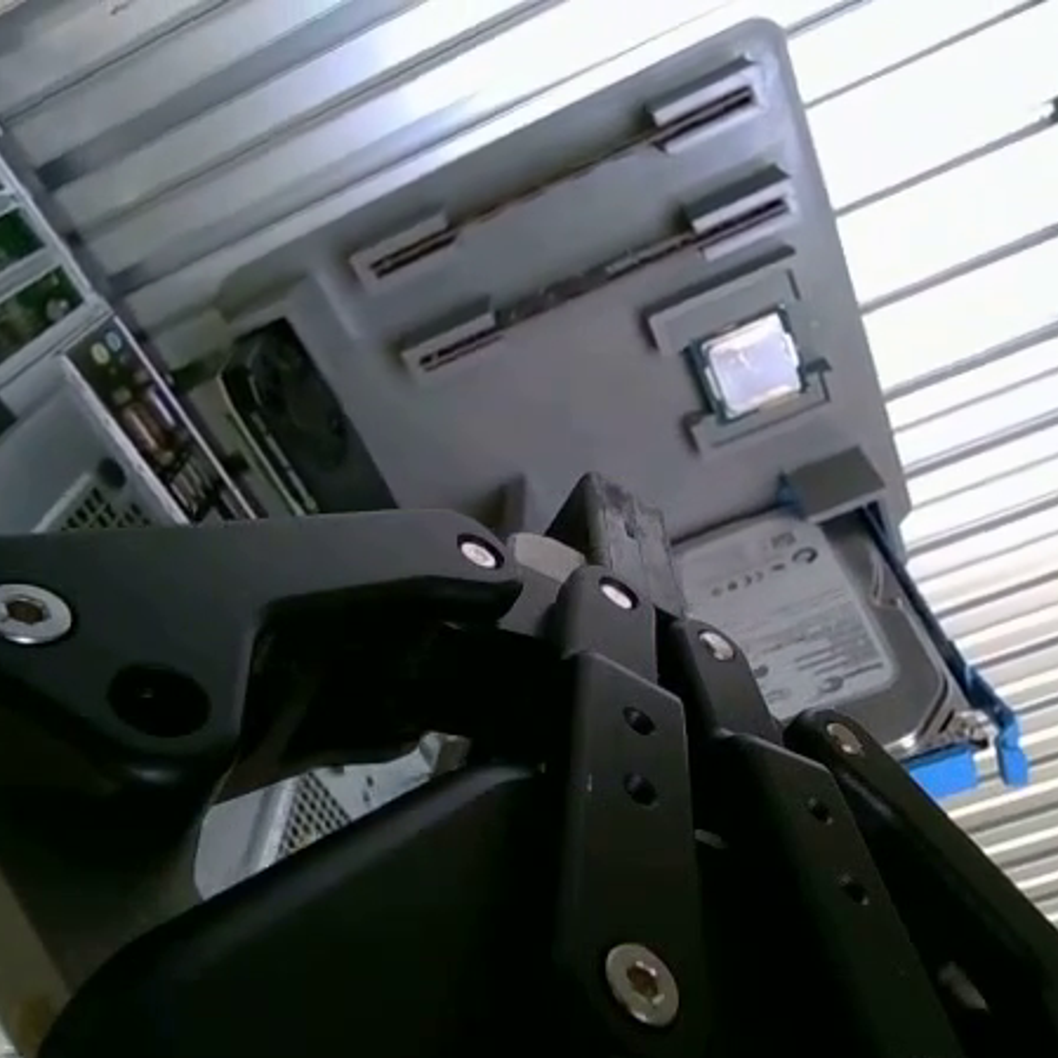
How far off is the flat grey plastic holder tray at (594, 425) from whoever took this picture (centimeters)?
Close to 36.8 cm.
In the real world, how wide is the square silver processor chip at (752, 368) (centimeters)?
Something like 3.3 cm.
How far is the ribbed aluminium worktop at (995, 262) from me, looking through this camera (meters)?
It's about 0.348 m away.
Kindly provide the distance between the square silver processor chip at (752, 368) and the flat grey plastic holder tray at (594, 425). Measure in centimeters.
Around 6.4 cm, point to point.
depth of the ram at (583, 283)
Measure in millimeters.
The depth is 335 mm.
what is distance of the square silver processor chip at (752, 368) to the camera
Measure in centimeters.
Approximately 34.6 cm.
